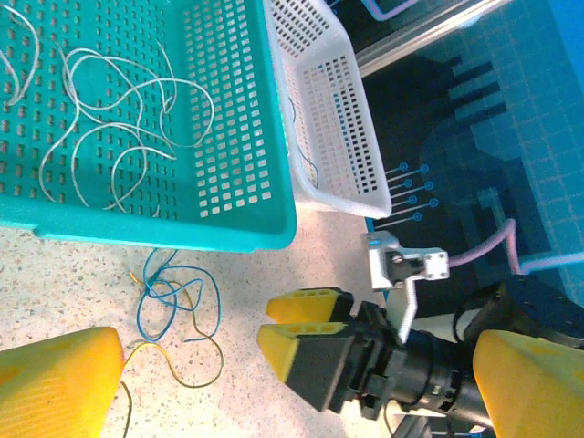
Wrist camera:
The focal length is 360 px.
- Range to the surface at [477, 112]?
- Depth: 68.0 cm.
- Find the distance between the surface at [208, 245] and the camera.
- 22.4 cm, roughly.
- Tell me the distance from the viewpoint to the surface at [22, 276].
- I'd say 22.7 cm.
